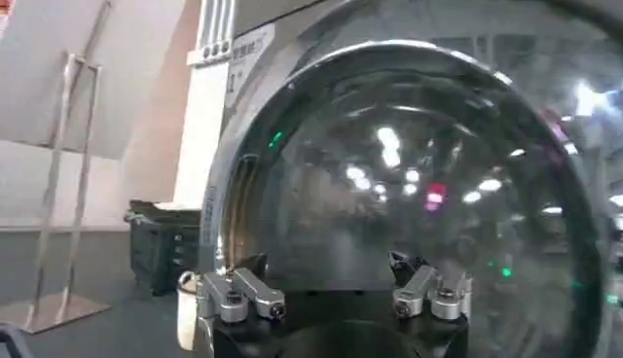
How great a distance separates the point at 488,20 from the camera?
285mm

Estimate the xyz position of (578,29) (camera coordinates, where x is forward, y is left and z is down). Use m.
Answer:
(0.252, -0.208, -0.123)

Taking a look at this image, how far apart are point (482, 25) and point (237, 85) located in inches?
15.44

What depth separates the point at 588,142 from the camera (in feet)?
0.79

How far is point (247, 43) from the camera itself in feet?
1.77

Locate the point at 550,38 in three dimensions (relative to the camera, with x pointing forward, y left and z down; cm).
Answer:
(26.1, -19.2, -12.0)

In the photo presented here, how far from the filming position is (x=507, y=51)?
0.28 metres

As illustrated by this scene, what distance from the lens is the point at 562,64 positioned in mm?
255

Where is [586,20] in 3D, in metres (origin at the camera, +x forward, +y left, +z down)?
(0.251, -0.213, -0.129)

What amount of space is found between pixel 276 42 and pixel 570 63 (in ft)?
1.23

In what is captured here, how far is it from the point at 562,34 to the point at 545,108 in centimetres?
6.1

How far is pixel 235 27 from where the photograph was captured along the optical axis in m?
0.57

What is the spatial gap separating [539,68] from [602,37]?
4.2 centimetres

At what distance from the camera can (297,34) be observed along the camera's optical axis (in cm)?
46.1

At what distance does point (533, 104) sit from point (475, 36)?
81 millimetres

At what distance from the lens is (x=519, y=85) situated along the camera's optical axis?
0.27m

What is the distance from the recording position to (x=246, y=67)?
537mm
